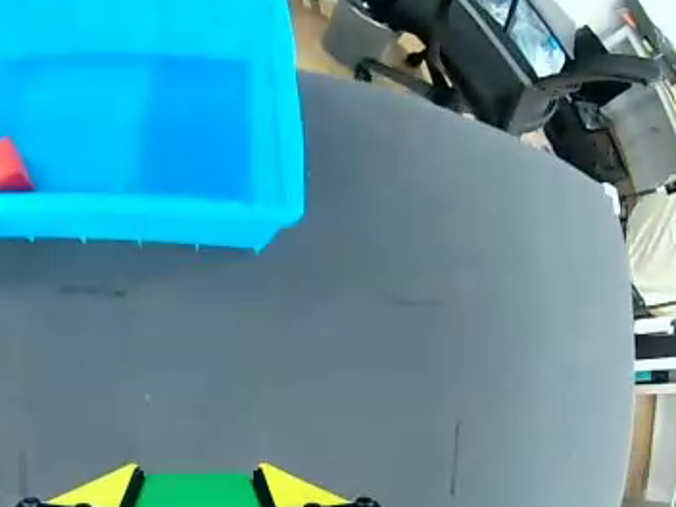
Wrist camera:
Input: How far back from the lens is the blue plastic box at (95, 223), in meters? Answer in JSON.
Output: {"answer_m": 0.176}
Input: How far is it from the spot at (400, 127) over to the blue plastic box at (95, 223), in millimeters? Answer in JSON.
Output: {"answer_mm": 242}
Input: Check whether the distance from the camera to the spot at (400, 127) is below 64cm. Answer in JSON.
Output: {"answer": true}
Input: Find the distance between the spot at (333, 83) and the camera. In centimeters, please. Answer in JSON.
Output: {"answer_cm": 30.9}
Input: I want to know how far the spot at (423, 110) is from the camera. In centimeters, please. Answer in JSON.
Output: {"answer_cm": 34.1}
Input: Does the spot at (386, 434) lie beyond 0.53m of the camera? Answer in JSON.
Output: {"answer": false}
